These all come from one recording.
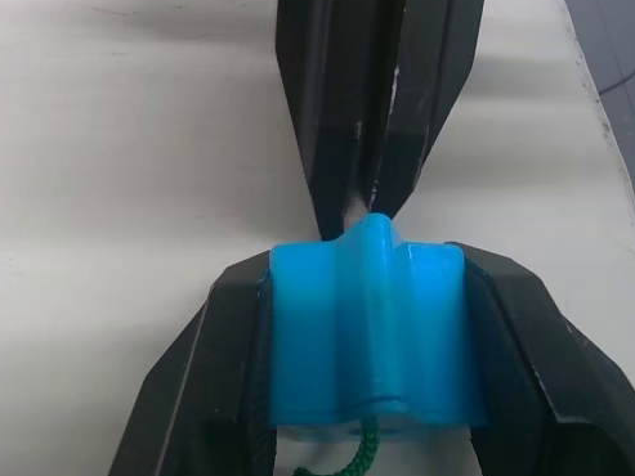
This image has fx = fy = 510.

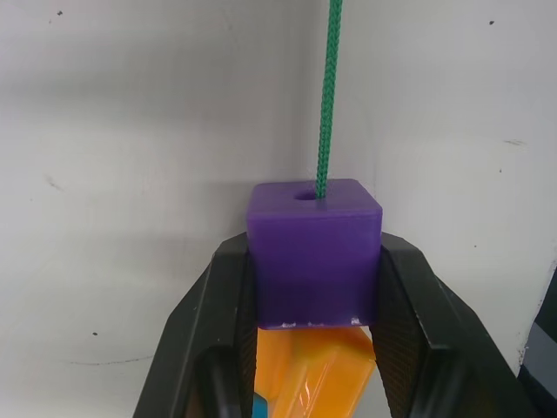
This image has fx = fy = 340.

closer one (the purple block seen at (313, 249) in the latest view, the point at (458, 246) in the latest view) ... purple block seen at (313, 249) in the latest view
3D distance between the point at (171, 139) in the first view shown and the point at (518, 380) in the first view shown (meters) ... 0.084
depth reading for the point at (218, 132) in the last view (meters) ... 0.099
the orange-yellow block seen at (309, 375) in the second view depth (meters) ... 0.090
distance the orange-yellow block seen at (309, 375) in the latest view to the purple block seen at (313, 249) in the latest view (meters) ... 0.039
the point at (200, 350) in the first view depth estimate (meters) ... 0.066
